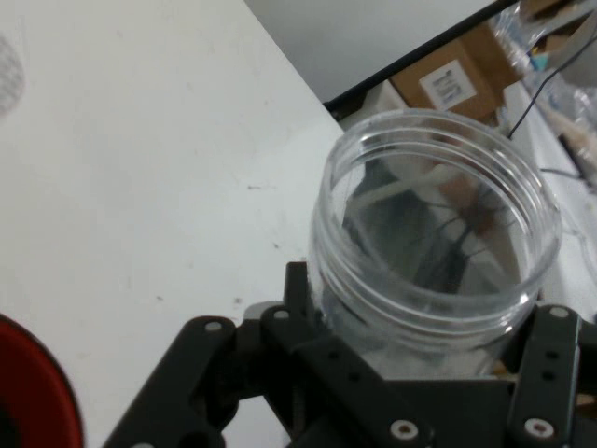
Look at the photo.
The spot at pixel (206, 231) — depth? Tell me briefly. Estimated at 551 mm.
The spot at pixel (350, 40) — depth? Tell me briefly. Estimated at 1139 mm.
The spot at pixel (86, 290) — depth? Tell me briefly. Estimated at 429 mm.
